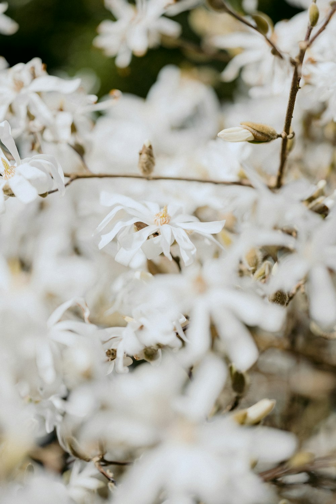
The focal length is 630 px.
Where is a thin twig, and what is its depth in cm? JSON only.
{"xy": [153, 177], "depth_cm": 44.8}
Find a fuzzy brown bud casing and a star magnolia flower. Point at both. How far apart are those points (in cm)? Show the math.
Fuzzy brown bud casing: pixel (147, 159), depth ≈ 44.6 cm
Star magnolia flower: pixel (152, 225), depth ≈ 39.4 cm
Gap in the image plane ≈ 5.0 cm
Depth gap = 44.6 - 39.4 = 5.2 cm
Distance = sqrt(gap in the image plane^2 + depth gap^2) = sqrt(5.0^2 + 5.2^2) = 7.2 cm
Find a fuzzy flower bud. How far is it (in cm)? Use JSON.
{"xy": [249, 133], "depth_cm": 40.0}
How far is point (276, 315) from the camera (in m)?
0.343
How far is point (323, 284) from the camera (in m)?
0.371
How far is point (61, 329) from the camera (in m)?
0.385
